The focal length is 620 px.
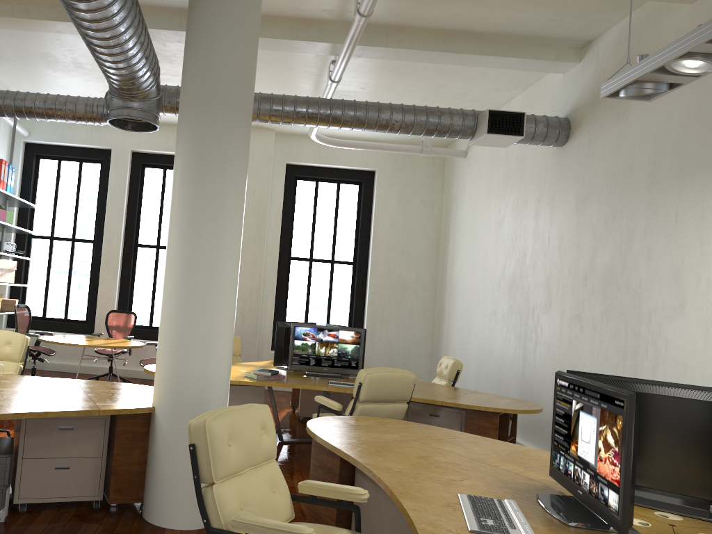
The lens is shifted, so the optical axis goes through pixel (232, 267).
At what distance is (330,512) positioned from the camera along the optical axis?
12.2 feet

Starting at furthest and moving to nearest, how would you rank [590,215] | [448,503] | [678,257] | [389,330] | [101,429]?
1. [389,330]
2. [590,215]
3. [678,257]
4. [101,429]
5. [448,503]

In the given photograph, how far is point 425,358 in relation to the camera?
10.6 meters

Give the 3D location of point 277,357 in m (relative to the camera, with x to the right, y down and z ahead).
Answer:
(0.50, 1.01, 6.92)

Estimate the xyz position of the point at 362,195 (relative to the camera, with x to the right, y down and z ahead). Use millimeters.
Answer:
(2302, -1277, 10938)

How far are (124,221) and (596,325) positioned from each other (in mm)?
7437

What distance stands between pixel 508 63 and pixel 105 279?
7.00 m

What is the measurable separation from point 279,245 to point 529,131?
15.9 ft

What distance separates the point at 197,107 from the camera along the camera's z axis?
412 centimetres

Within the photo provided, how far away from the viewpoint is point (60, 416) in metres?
3.73

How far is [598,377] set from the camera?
2977 millimetres

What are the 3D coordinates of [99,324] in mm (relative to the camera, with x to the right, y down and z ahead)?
(-2309, 990, 10646)

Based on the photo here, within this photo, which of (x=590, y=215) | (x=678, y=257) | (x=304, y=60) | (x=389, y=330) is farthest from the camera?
(x=389, y=330)

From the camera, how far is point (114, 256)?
1070 centimetres

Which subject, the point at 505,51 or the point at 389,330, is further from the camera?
the point at 389,330

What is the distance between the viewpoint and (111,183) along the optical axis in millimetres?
10767

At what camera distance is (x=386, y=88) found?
816cm

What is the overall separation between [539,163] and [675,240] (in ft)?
8.47

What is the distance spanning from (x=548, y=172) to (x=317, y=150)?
4414 millimetres

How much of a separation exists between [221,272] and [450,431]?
1868 millimetres

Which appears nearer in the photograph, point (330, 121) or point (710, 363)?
point (710, 363)

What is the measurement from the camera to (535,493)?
2.80 meters

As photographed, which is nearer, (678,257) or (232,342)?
(232,342)
